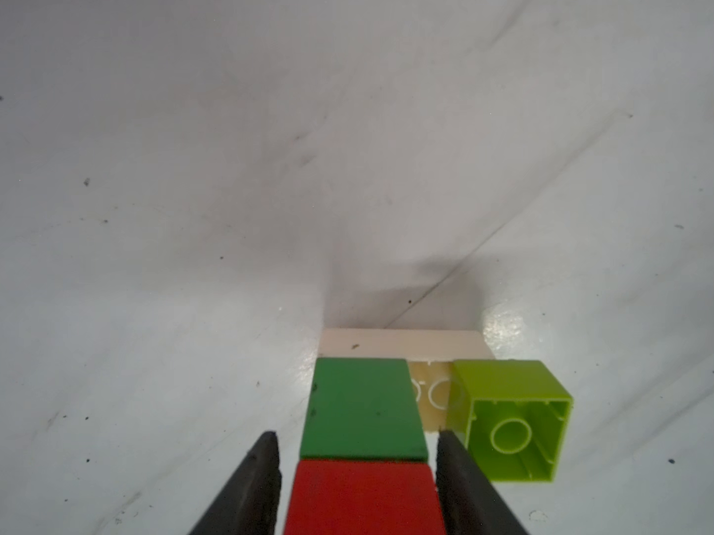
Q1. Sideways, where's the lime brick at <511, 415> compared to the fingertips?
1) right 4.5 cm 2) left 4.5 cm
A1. 1)

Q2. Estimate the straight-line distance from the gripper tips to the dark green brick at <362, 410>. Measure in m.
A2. 0.014 m.

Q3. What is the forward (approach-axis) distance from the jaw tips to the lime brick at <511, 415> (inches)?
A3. 0.3 in.

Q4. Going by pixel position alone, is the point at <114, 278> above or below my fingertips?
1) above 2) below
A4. 1)

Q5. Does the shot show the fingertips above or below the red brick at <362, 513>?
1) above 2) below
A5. 1)

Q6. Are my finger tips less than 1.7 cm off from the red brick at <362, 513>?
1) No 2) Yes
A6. 1)

